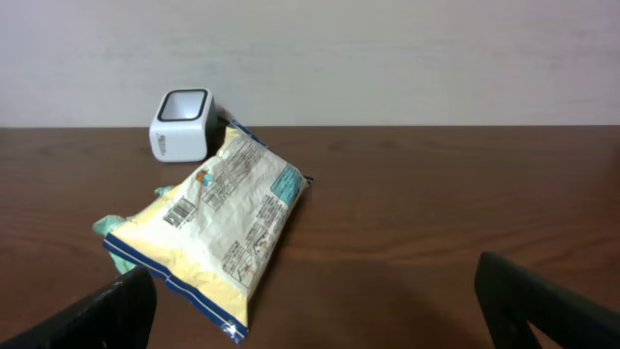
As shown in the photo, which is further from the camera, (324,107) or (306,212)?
(324,107)

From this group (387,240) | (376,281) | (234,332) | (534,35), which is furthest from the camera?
(534,35)

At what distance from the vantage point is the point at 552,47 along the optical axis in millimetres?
511

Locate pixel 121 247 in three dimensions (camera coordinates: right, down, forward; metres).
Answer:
(-0.143, 0.057, 0.240)

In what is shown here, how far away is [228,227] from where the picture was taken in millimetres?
277

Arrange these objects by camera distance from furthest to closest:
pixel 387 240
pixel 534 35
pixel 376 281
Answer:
pixel 534 35 > pixel 387 240 > pixel 376 281

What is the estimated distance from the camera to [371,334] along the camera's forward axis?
0.251 m

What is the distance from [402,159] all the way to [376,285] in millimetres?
252

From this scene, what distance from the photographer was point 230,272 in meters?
0.255

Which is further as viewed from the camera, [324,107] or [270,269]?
[324,107]

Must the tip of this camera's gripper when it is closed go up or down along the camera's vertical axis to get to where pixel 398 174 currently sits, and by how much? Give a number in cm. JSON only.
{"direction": "up", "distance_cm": 3.2}

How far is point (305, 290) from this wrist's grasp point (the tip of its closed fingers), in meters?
0.209

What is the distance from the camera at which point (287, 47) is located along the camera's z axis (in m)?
0.540

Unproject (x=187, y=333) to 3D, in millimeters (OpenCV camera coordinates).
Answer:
(-99, 133, 258)

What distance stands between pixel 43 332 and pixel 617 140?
740 millimetres

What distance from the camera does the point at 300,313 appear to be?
270 mm

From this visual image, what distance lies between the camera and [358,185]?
0.433 meters

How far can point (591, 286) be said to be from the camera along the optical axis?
0.925 ft

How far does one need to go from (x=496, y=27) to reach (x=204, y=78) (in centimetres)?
50.3

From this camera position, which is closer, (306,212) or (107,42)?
(306,212)

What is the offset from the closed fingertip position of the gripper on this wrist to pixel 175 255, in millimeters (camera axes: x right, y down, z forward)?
(-102, 29, 150)

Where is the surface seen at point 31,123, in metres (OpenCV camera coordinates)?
(-0.581, -0.104, 0.655)

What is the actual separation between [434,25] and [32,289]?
623mm

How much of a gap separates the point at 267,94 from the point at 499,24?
1.319 feet

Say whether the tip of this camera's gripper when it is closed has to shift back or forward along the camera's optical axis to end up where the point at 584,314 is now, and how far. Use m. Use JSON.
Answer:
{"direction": "back", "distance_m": 0.036}

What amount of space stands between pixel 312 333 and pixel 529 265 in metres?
0.223

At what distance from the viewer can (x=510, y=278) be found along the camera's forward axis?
0.248 ft
